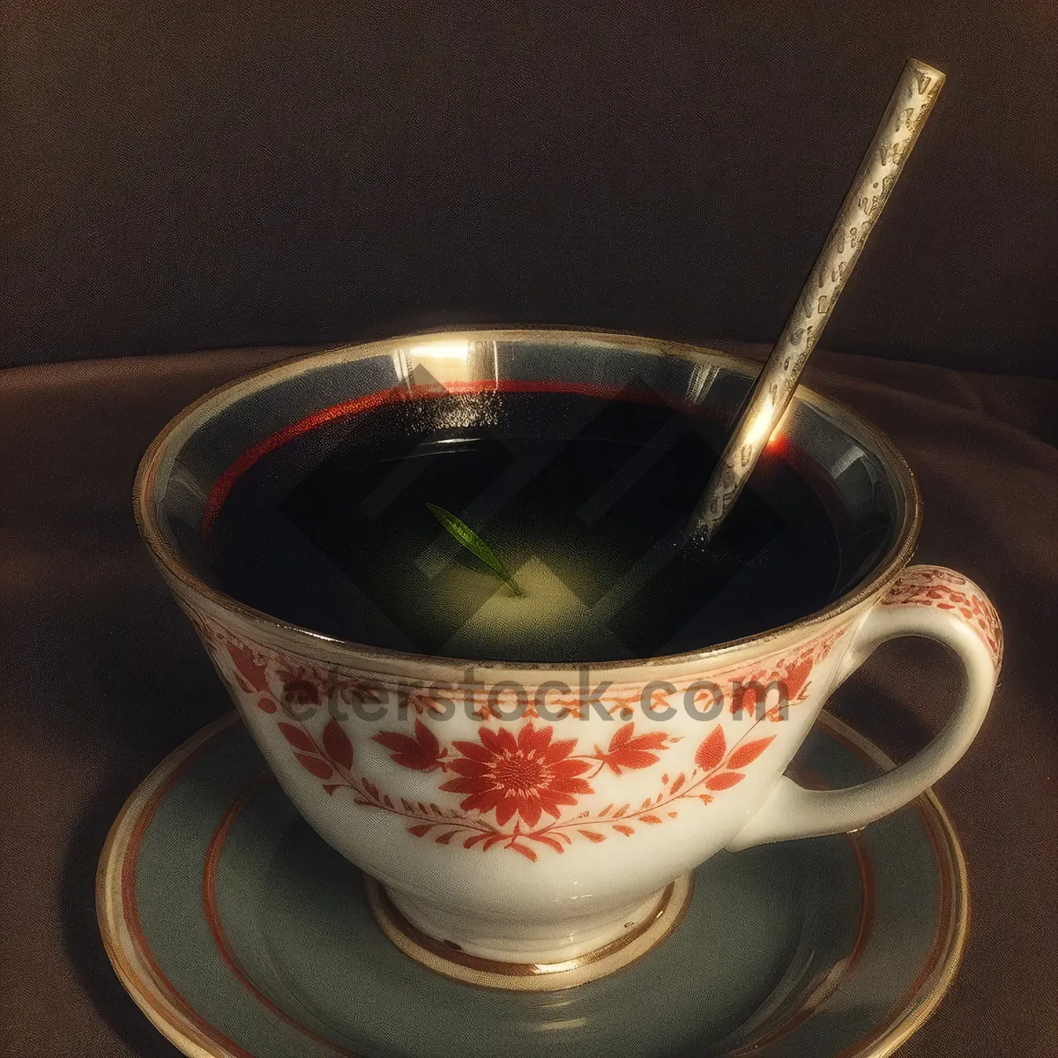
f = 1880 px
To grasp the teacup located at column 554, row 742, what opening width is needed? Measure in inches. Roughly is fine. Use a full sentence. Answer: The teacup located at column 554, row 742 is roughly 4 inches across.
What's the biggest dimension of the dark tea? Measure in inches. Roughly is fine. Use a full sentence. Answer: The true length of the dark tea, not its pixel size, is 3 inches.
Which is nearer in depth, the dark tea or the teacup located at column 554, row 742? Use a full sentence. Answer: Of the two, the dark tea and the teacup located at column 554, row 742, the one nearest the camera is the teacup.
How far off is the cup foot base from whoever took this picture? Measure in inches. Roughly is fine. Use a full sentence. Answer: The picture puts the cup foot base at a depth of 9 inches.
